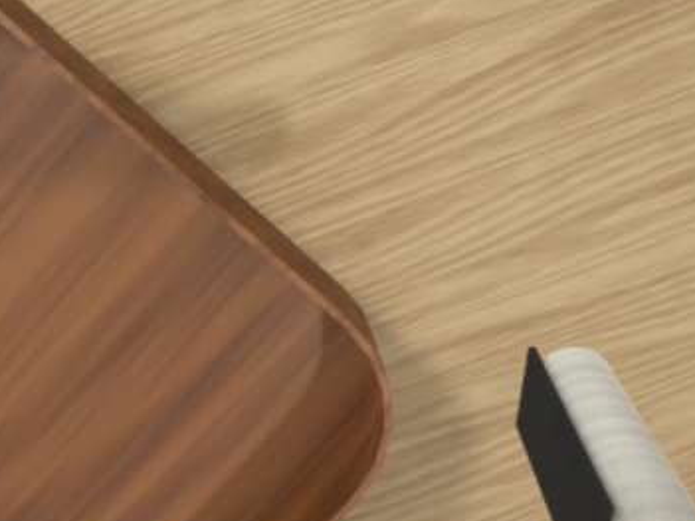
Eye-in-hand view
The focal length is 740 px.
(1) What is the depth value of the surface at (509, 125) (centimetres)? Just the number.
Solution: 23.9
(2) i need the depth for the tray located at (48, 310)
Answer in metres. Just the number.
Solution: 0.239
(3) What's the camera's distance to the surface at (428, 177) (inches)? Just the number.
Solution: 9.5
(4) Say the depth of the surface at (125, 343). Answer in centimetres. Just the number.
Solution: 24.2
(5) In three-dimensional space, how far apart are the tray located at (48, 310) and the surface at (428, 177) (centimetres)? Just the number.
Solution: 13.1
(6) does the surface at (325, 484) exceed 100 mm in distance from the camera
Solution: yes
